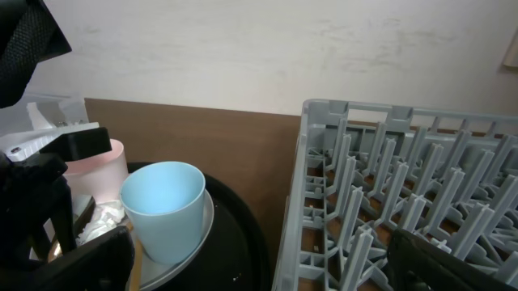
(1) Is the pink cup at x=95, y=174 closer to the image's left edge than to its right edge?
A) no
B) yes
Solution: B
(2) Camera's-eye view: which sideways move, left or right, would risk hitting the pink cup at x=95, y=174?
A) left
B) right
Solution: A
